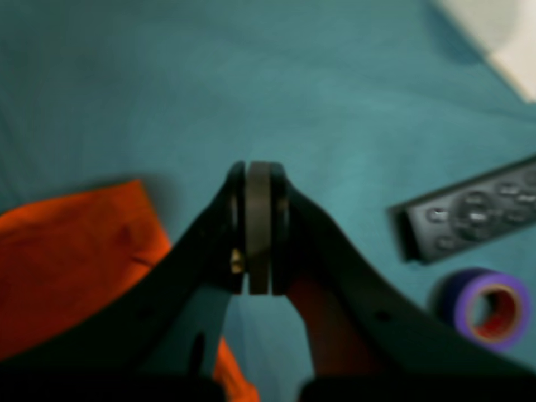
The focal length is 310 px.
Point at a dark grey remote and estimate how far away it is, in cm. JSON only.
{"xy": [504, 201], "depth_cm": 18.6}
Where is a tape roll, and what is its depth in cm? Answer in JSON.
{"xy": [490, 307], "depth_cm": 20.3}
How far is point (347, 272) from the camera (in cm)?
6.8
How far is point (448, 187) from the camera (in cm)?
19.3
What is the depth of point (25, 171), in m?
0.160
